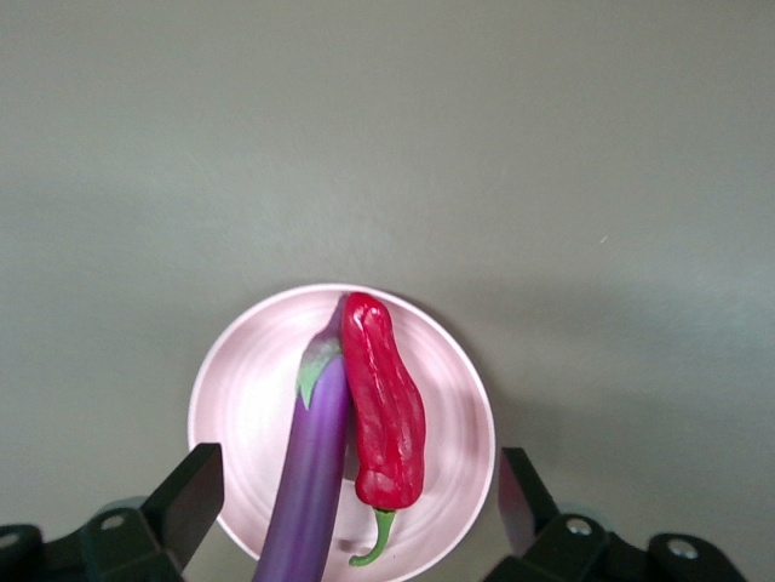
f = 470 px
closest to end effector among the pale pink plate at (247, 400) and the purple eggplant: the purple eggplant
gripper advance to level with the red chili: 0.111 metres
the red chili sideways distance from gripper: 0.005 metres to the right
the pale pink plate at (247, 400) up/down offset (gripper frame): 0.024 metres down
